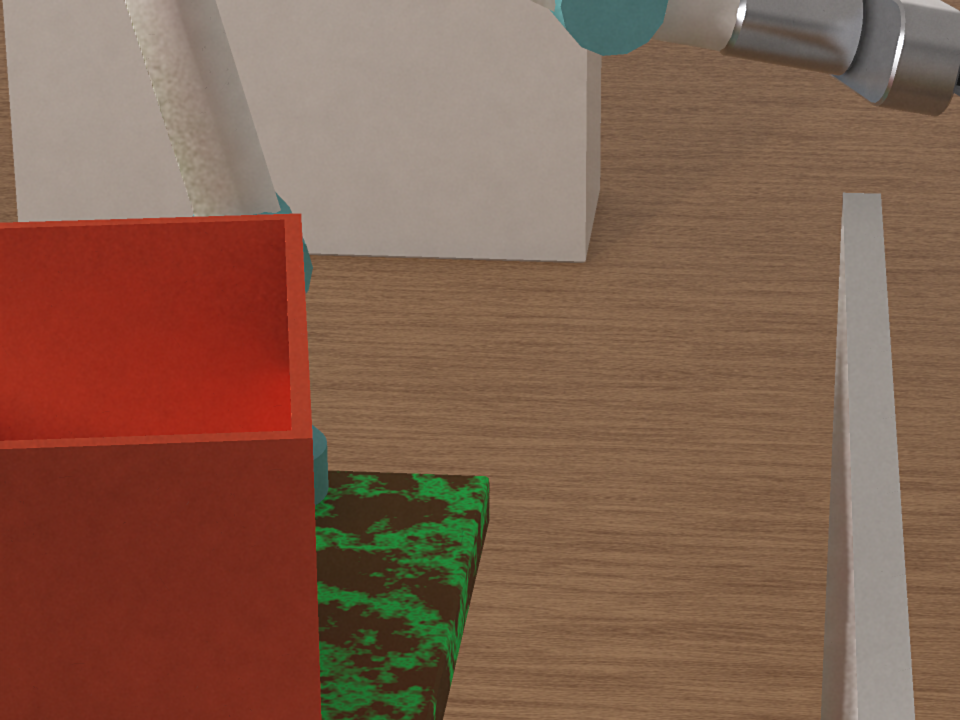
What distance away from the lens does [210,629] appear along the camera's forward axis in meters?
1.174

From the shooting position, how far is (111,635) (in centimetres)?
117.1

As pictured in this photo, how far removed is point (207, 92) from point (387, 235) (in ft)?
9.060

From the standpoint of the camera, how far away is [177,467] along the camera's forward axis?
1.146 m

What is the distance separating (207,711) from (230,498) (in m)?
0.094

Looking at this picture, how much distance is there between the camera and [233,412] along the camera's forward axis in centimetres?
141.2

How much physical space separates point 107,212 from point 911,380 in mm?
1211

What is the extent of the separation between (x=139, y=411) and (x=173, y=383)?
0.022 metres

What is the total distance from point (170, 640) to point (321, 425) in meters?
2.550

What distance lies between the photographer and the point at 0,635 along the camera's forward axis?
116.8 centimetres

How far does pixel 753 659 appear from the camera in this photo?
10.312 feet

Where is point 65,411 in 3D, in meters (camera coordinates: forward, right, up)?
(1.406, -0.196, -0.024)

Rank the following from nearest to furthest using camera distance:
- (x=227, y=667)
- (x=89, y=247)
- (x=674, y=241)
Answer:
(x=227, y=667) → (x=89, y=247) → (x=674, y=241)

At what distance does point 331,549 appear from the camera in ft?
5.104

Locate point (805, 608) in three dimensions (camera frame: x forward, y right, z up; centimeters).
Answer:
(325.1, 35.7, -27.2)

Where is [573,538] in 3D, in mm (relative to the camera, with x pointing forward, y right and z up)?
(3418, 108, -206)

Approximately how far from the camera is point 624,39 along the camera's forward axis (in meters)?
1.541

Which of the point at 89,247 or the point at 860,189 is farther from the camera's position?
the point at 860,189

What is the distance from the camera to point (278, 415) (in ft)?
4.641

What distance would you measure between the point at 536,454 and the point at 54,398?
88.65 inches

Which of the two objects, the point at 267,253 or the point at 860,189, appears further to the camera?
the point at 860,189

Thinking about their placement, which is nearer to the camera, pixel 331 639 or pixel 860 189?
pixel 331 639

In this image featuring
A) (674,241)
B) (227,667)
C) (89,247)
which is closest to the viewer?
(227,667)
